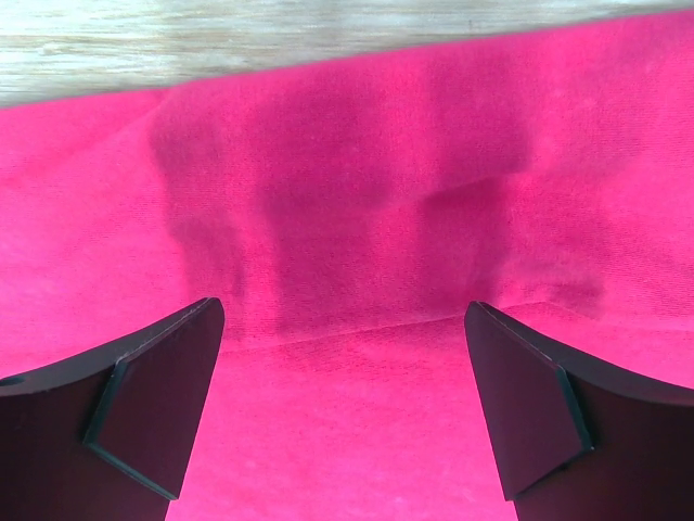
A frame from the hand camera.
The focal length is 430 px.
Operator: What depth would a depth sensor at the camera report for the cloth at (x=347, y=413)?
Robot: about 0.178 m
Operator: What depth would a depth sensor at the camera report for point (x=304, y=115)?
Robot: about 0.140 m
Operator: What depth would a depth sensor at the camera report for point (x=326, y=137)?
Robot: about 0.142 m
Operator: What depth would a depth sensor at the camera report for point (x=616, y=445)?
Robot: about 0.066 m
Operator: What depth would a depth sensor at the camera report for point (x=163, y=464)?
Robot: about 0.105 m
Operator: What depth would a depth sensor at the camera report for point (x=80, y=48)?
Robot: about 0.140 m
